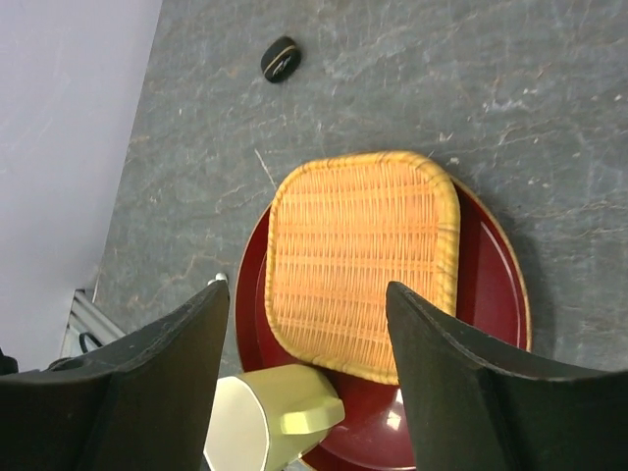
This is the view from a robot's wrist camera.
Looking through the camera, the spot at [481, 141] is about 12.7 inches away.
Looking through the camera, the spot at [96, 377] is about 2.4 inches away.
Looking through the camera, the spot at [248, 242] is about 17.3 inches away.
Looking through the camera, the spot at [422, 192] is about 12.5 inches away.
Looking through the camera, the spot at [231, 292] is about 19.2 inches away.
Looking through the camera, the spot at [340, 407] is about 11.6 inches away.
